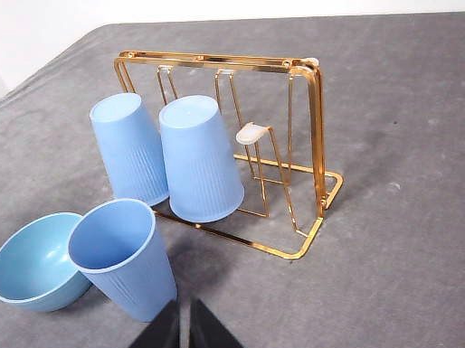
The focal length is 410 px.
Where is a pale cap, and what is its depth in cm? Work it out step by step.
Position in the image: (250, 135)
Endpoints: (240, 144), (259, 125)
Size in the image = √((259 - 240)² + (144 - 125)²) = 27 px
Real size ≈ 2.3 cm
Distance = focal length · real size / size in the image = 410 · 2.3 / 27 = 34.9 cm
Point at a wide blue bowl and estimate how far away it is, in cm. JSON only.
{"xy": [35, 262], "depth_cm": 48.2}
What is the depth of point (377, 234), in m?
0.40
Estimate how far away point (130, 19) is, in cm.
100.3
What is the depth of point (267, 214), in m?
0.45
